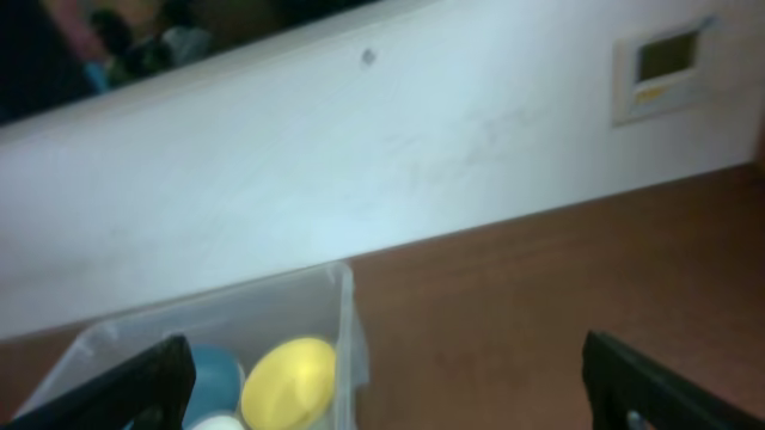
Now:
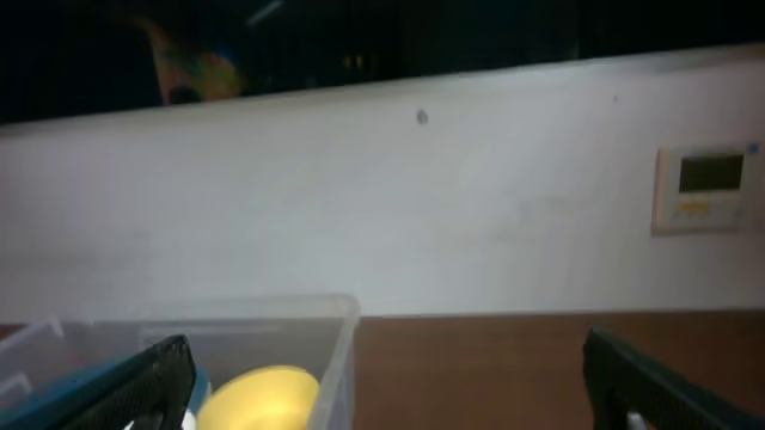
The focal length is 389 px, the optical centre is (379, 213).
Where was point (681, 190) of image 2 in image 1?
[639, 80]
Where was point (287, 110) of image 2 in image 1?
[226, 79]
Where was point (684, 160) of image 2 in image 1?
[640, 49]
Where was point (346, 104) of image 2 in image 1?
[285, 59]
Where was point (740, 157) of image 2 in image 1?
[694, 33]
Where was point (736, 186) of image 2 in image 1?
[692, 65]
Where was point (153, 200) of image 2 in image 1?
[123, 197]
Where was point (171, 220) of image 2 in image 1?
[148, 212]
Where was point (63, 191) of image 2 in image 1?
[28, 209]
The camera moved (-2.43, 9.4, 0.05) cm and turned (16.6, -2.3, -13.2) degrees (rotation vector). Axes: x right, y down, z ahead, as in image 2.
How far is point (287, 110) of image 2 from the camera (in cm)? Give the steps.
Match in image 1: (226, 79)
Lens distortion: small
Without the rotation = (226, 79) rotated by (-16.6, 2.3, 13.2) degrees = (272, 170)
Disparity in y = 170 - 110 = 60 px
Pixels from centre = 170 - 213 = -43 px
Depth = (focal length × move down - pixels from centre × move ahead) / disparity = (389 × 9.4 - (-43) × 0.05) / 60 = (3656.6 - (-2.15)) / 60 = 3658.75 / 60 = 61.0 cm
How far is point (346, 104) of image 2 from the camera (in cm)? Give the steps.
Match in image 1: (285, 59)
Lens distortion: small
Without the rotation = (285, 59) rotated by (-16.6, 2.3, 13.2) degrees = (330, 165)
Disparity in y = 165 - 104 = 61 px
Pixels from centre = 165 - 213 = -48 px
Depth = (focal length × move down - pixels from centre × move ahead) / disparity = (389 × 9.4 - (-48) × 0.05) / 61 = (3656.6 - (-2.4)) / 61 = 3659 / 61 = 60.0 cm
